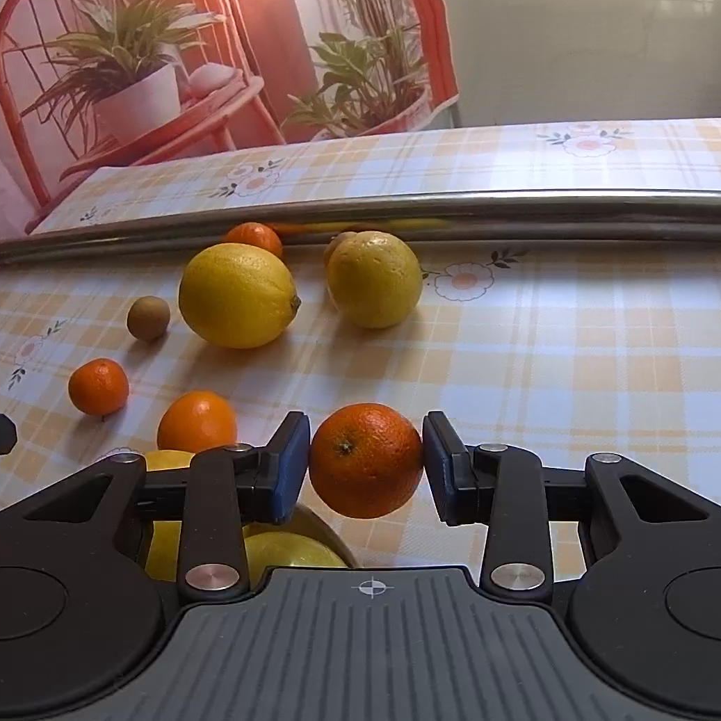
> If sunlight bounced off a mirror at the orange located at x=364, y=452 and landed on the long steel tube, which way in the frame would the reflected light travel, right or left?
Right.
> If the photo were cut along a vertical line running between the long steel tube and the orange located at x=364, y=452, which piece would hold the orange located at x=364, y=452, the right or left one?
Left.
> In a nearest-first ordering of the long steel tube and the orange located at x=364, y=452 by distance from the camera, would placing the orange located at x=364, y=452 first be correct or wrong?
Correct.
